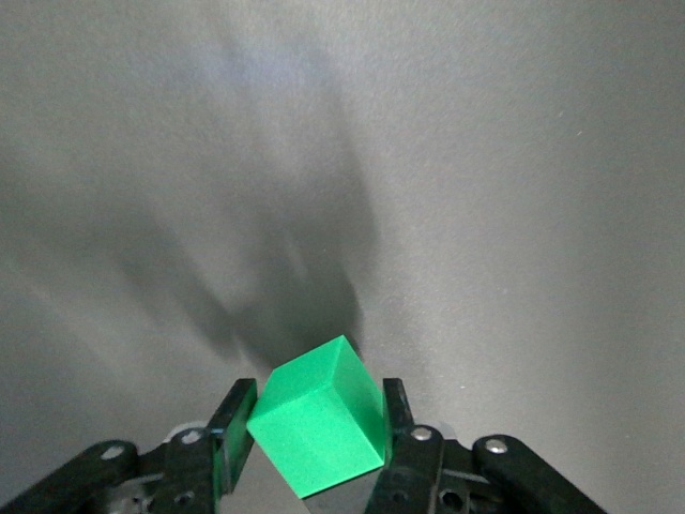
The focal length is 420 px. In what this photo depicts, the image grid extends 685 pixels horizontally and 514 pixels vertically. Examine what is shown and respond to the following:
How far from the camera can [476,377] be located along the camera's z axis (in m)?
0.195

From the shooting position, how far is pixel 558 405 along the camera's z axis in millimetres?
205

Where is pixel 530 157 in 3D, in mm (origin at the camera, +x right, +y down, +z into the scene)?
(73, -41, 164)

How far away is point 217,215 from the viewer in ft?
0.524

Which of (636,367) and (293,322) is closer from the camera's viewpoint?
(293,322)

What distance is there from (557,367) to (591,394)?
2.7cm

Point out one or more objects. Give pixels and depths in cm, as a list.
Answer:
- green cube [318, 417]: 13.4 cm

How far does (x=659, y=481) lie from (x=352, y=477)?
0.657 ft

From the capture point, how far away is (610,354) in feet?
0.651

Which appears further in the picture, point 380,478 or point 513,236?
point 513,236

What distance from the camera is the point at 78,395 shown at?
0.584ft

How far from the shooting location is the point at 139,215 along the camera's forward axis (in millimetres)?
157

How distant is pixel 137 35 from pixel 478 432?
22.1cm

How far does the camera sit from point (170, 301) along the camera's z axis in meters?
0.169

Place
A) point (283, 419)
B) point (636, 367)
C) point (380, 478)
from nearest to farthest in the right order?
point (380, 478) < point (283, 419) < point (636, 367)

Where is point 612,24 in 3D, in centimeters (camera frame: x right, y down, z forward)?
(9.8, -8.7, 15.1)

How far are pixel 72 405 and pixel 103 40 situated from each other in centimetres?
14.8

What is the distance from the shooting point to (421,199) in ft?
0.542
